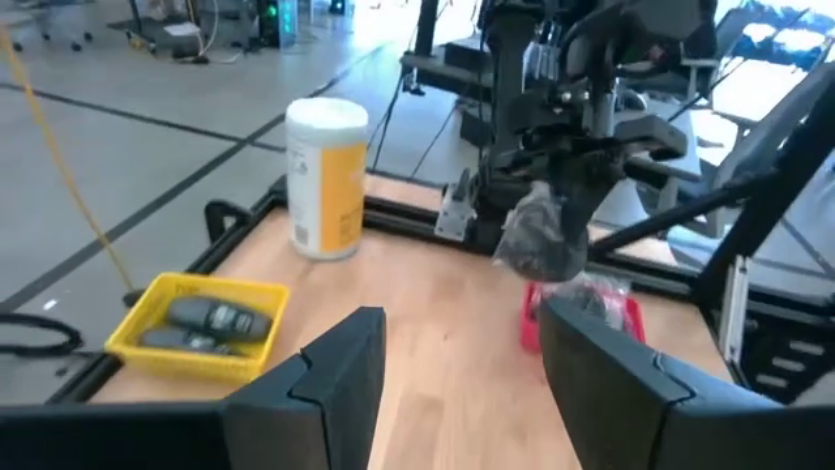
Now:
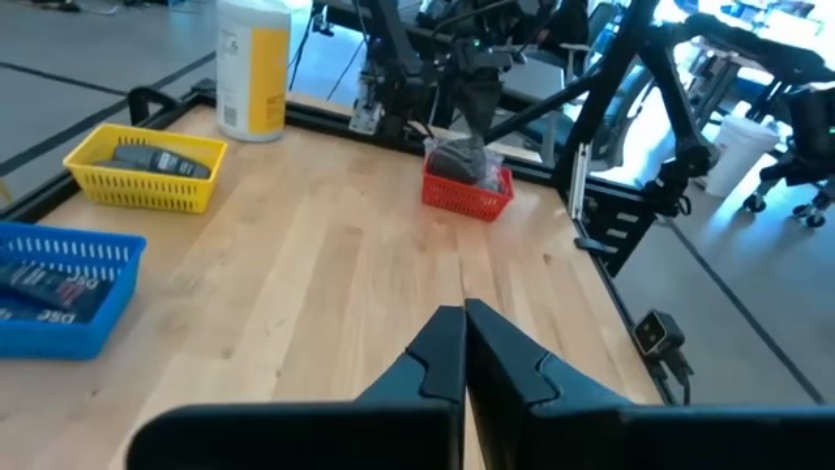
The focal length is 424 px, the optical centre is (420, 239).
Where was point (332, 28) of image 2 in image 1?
[423, 88]
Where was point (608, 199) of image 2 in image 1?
[778, 322]
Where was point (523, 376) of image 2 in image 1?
on the gripper
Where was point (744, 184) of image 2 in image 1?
out of view
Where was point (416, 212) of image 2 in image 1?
[514, 364]
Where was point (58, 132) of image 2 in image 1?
[179, 181]
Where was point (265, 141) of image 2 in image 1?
[340, 258]
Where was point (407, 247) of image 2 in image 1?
[501, 433]
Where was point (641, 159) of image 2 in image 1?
hidden
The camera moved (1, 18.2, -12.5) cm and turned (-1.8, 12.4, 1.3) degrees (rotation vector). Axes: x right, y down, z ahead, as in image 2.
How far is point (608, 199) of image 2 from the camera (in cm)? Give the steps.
Match in image 1: (778, 322)
Lens distortion: small
Without the rotation = (778, 322) rotated by (1.8, -12.4, -1.3) degrees = (643, 292)
Parallax in y = 292 - 199 = 93 px
Pixels from centre = 292 - 239 = 53 px
Depth = (focal length * move down - pixels from centre * move ahead) / parallax = (424 * 18.2 - 53 * (-12.5)) / 93 = (7716.8 - (-662.5)) / 93 = 8379.3 / 93 = 90.1 cm
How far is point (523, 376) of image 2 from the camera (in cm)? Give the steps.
Match in image 1: it moves with the camera, so can't triangulate
Depth ~ 6.6 cm
